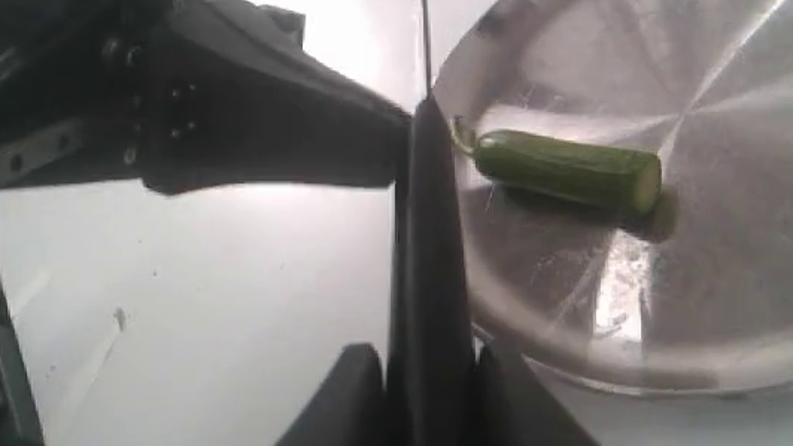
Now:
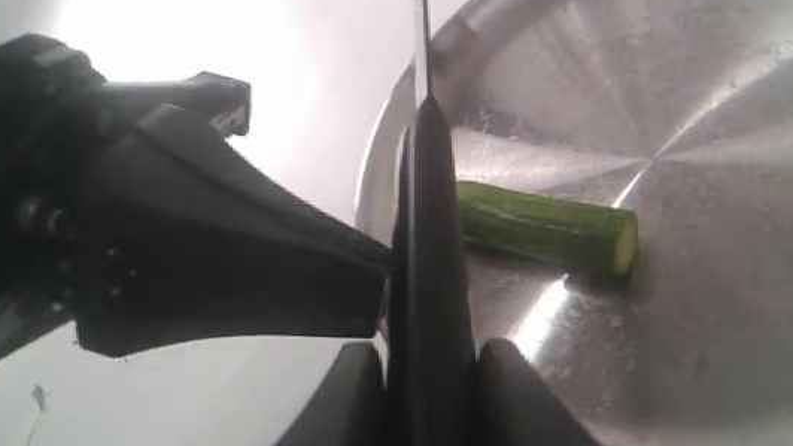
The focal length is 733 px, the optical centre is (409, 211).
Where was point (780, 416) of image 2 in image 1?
[779, 336]
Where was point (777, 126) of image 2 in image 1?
out of view
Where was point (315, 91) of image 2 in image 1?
[380, 62]
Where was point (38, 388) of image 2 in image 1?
[119, 310]
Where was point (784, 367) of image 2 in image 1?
[788, 294]
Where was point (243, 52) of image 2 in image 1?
[320, 30]
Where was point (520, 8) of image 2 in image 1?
out of view
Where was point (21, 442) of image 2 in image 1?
[101, 356]
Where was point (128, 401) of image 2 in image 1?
[195, 323]
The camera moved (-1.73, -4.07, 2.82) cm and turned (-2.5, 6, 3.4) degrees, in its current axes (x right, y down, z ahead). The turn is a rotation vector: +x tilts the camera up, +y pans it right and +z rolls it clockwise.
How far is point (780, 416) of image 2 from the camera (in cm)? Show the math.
Same point in image 1: (779, 336)
Lens distortion: small
Without the rotation = (779, 336) rotated by (2.5, -6, -3.4) degrees = (691, 280)
Shift in y = 280 - 416 = -136 px
Pixels from centre = 280 - 211 = 69 px
Depth = (focal length * move down - pixels from centre * move ahead) / shift = (733 * (-4.07) - 69 * 2.82) / (-136) = (-2983.31 - 194.58) / (-136) = -3177.89 / (-136) = 23.4 cm
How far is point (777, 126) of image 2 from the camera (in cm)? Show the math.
Same point in image 1: out of view, so can't triangulate
Depth by eye ~ 28.4 cm
